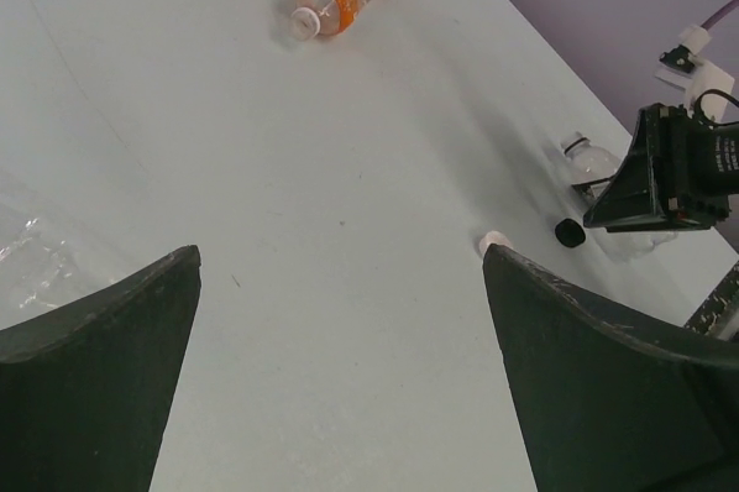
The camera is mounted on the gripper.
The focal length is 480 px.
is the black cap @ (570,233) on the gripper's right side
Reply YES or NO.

YES

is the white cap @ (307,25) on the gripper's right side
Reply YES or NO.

NO

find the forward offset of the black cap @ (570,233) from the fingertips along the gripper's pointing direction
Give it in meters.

about 0.208 meters

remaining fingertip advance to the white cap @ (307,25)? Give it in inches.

about 14.2 inches

